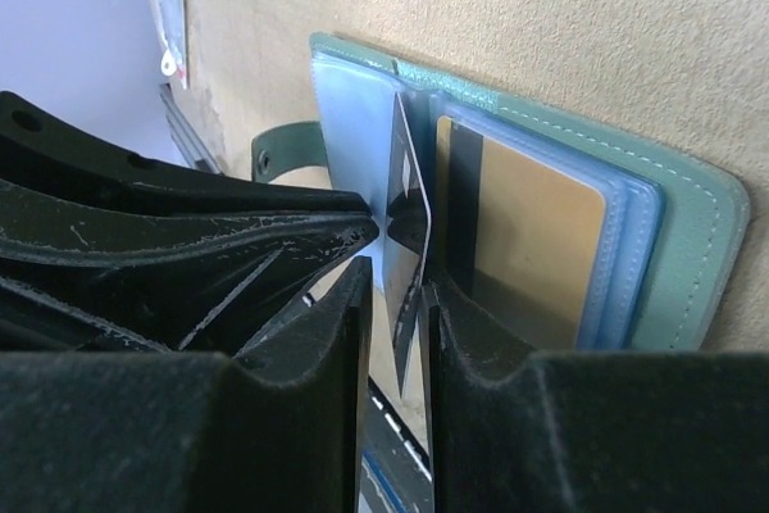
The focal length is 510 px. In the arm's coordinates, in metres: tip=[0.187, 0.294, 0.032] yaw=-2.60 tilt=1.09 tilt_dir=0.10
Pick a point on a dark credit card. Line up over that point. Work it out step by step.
Dark credit card: pixel (413, 219)
Spot straight below the gripper: (455, 244)
Error right in the image ≈ -0.003 m
Error up in the image ≈ 0.012 m
Image right, in the arm's axes = (cos(yaw), sin(yaw)) = (cos(-2.60), sin(-2.60)) = (-0.857, -0.516)
Image up, in the arm's axes = (-sin(yaw), cos(yaw)) = (0.516, -0.857)
Move = error right · image right + error up · image up = -0.003 · (-0.857, -0.516) + 0.012 · (0.516, -0.857) = (0.009, -0.009) m
Goal = tip + move = (0.187, 0.294) + (0.009, -0.009) = (0.196, 0.285) m
Length of the move = √(0.009² + (-0.009)²) = 0.013 m
Lined up before the move (within 0.02 m)? 0.013 < 0.02, so yes
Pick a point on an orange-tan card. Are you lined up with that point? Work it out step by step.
Orange-tan card: pixel (531, 230)
Spot straight below the gripper: (455, 244)
Error right in the image ≈ 0.038 m
Error up in the image ≈ 0.028 m
Image right, in the arm's axes = (cos(yaw), sin(yaw)) = (cos(-2.60), sin(-2.60)) = (-0.857, -0.516)
Image up, in the arm's axes = (-sin(yaw), cos(yaw)) = (0.516, -0.857)
Move = error right · image right + error up · image up = 0.038 · (-0.857, -0.516) + 0.028 · (0.516, -0.857) = (-0.018, -0.044) m
Goal = tip + move = (0.187, 0.294) + (-0.018, -0.044) = (0.169, 0.250) m
Length of the move = √((-0.018)² + (-0.044)²) = 0.048 m
Lined up (within 0.02 m)? 0.048 ≥ 0.02, so no
